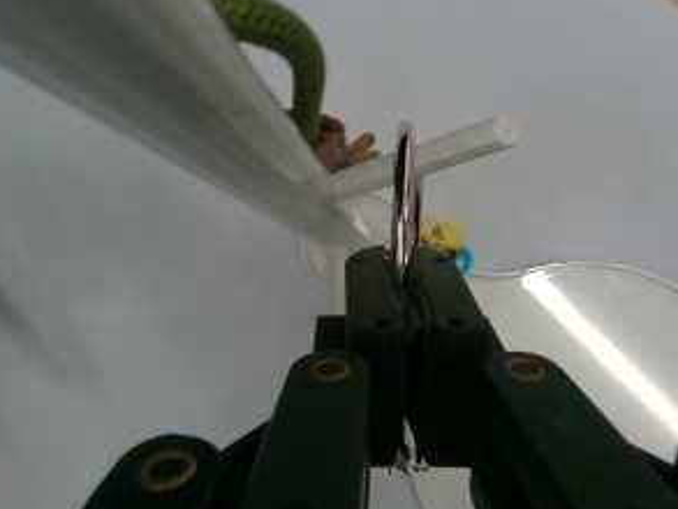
1. Between point (644, 239) and point (526, 359), what's closest to the camera?
point (526, 359)
2. Between point (482, 433) and point (65, 445), what's closest to the camera?
point (482, 433)
3. If you stretched a string from point (290, 288) straight to point (526, 359), how long would it be? Measure in centimeters.
21.2
4. How far from point (644, 239) is point (72, 114)? Measure in centimeters.
33.1
